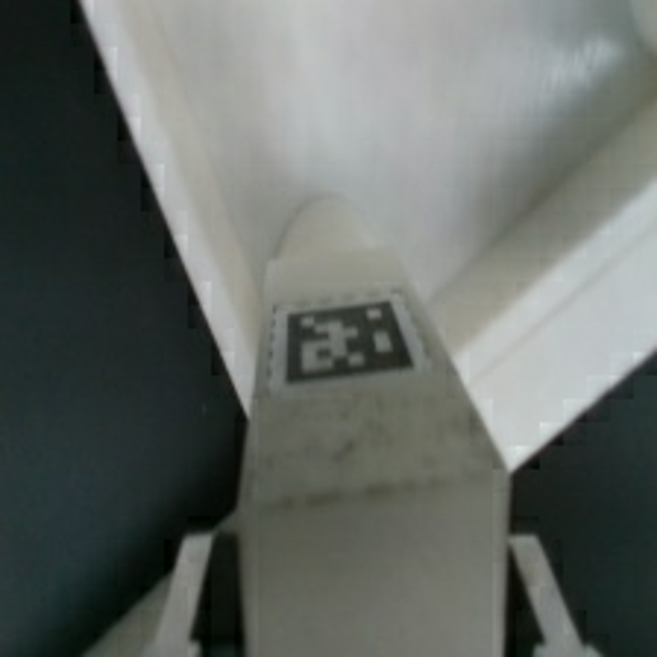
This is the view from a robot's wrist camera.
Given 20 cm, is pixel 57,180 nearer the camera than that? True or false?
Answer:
True
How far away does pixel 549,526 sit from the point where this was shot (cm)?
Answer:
17.2 cm
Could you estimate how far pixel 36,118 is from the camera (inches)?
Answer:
5.2 in
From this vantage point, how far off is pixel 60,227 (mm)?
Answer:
139 mm
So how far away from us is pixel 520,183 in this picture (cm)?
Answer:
14.3 cm
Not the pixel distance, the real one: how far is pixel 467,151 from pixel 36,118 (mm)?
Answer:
125 mm
